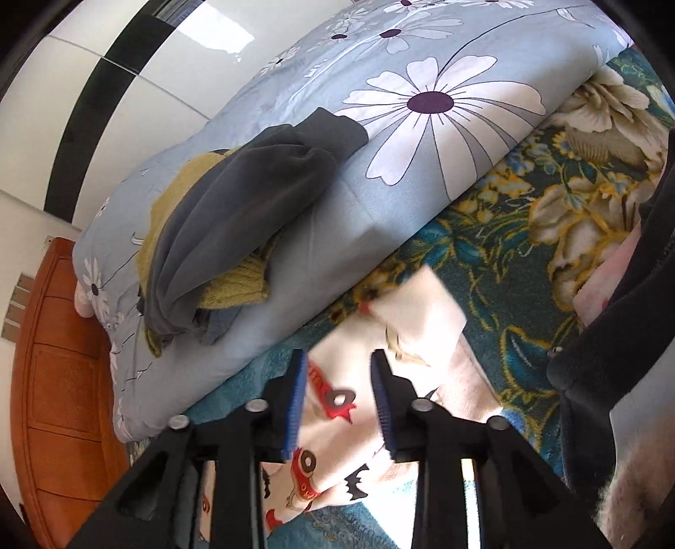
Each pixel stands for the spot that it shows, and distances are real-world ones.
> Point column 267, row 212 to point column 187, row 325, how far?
5 inches.
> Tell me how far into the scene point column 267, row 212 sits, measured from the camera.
8 inches.
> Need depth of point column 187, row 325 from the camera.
9 inches.
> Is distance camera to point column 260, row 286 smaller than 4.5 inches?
Nope.
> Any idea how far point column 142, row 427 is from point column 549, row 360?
29 inches.
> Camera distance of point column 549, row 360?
5 inches.
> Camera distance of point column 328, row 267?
9 inches.
